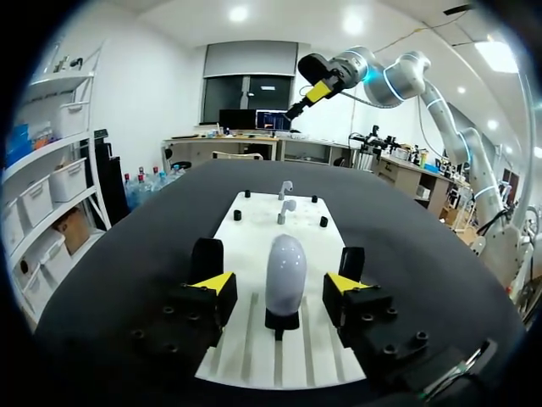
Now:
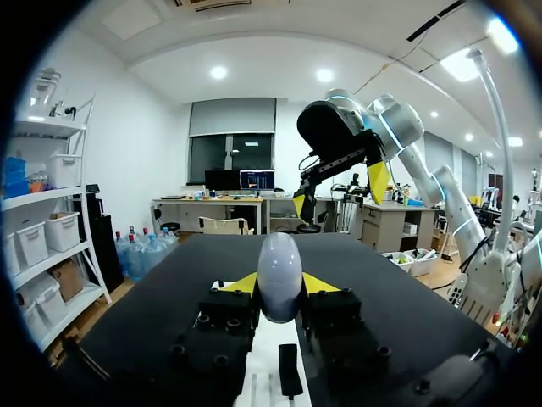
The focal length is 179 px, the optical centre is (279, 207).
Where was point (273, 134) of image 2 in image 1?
[293, 77]
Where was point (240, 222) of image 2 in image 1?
[256, 157]
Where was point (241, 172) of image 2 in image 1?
[257, 112]
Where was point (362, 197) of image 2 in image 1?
[380, 149]
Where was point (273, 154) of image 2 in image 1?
[292, 96]
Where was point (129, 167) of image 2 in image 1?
[140, 109]
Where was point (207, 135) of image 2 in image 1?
[222, 75]
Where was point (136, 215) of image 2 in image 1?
[146, 156]
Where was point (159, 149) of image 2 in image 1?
[171, 91]
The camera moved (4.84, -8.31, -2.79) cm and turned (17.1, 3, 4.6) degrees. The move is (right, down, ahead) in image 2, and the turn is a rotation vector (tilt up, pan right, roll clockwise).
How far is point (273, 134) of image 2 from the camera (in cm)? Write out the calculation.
In image 1: (293, 77)
Lens distortion: too large to triangulate
Depth by eye: about 280.1 cm
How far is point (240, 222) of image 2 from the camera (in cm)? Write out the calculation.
In image 1: (256, 157)
Lens distortion: small
Without the rotation = (256, 157) rotated by (-17.1, -3, -4.6) degrees = (246, 214)
Disparity in y = 214 - 222 = -8 px, too small to triangulate
Depth by eye: about 149.4 cm
